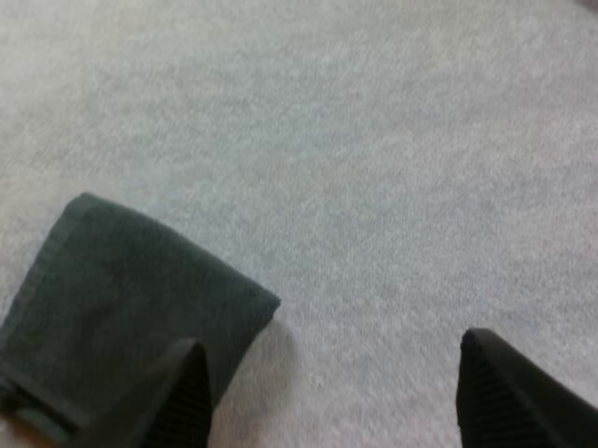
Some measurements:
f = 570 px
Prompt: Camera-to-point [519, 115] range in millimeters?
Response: 473 mm.

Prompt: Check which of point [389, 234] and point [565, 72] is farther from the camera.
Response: Point [565, 72].

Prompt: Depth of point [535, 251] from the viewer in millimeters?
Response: 427 mm.

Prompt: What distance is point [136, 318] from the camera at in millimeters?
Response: 362 mm.

